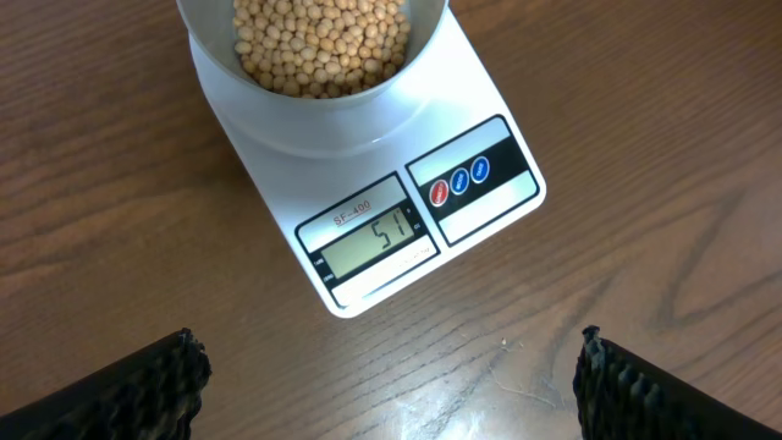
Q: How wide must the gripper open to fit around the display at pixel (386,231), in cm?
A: Approx. 2 centimeters
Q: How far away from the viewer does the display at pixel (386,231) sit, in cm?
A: Approx. 23 centimeters
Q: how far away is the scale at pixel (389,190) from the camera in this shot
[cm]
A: Approx. 23 centimeters
